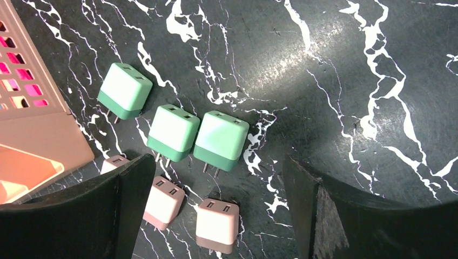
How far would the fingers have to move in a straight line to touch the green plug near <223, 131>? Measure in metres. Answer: roughly 0.061 metres
